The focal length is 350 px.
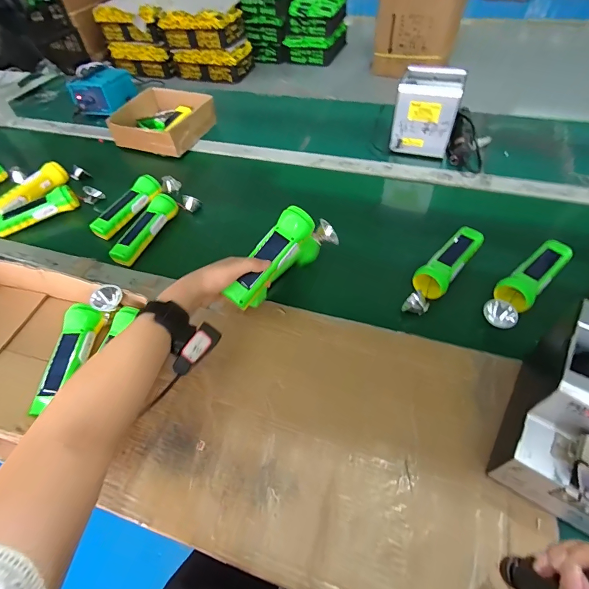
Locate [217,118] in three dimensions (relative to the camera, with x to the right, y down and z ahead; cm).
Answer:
(-21.3, -48.8, 98.2)

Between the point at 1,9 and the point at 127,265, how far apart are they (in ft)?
4.653

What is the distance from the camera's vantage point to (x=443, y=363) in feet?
1.613

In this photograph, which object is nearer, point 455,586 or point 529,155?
point 455,586

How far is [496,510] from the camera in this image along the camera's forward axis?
0.393 meters

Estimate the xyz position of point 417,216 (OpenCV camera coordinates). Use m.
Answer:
(0.332, -0.210, 0.956)

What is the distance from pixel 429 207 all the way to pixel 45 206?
0.887m

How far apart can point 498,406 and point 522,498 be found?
0.343 feet

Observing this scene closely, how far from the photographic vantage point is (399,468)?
427mm

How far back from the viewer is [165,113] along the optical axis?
0.975m

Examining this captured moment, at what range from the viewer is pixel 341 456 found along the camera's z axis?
17.44 inches

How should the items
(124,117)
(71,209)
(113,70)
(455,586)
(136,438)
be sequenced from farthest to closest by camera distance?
1. (113,70)
2. (124,117)
3. (71,209)
4. (136,438)
5. (455,586)

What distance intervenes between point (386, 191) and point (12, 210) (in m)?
0.862

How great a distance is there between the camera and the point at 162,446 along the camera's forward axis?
0.463 meters

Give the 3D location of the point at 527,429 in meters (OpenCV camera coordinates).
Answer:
(0.240, 0.139, 0.365)

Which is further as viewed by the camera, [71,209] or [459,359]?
[71,209]

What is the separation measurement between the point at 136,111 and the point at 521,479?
1124mm

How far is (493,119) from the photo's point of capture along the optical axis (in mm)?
960

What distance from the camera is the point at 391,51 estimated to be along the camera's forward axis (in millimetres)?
2399

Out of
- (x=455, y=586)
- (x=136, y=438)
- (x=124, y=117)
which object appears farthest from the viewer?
(x=124, y=117)

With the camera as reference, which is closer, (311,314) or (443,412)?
(443,412)

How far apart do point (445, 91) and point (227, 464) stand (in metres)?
0.771

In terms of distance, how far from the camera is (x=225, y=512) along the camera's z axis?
1.343ft
